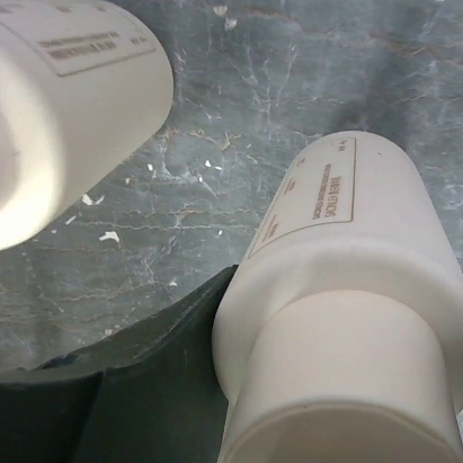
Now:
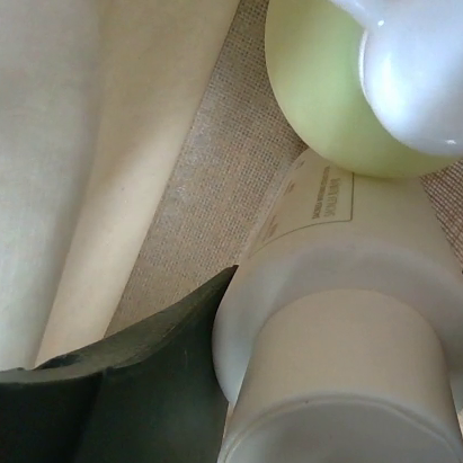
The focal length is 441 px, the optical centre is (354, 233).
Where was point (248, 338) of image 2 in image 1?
moved
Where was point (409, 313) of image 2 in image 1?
moved
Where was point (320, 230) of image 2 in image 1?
moved
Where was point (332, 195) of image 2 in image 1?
moved
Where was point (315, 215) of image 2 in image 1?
moved
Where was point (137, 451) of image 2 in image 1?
on the gripper
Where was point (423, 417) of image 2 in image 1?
moved
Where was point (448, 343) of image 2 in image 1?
moved
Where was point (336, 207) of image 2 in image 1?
moved
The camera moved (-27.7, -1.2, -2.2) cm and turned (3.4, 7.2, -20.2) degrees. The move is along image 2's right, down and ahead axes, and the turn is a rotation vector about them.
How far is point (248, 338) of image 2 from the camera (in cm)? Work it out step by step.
Match in image 1: it moved, so can't triangulate
Depth by eye ≈ 10.6 cm
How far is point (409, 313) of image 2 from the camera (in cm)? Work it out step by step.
Match in image 1: it moved, so can't triangulate
Depth by eye ≈ 10.5 cm
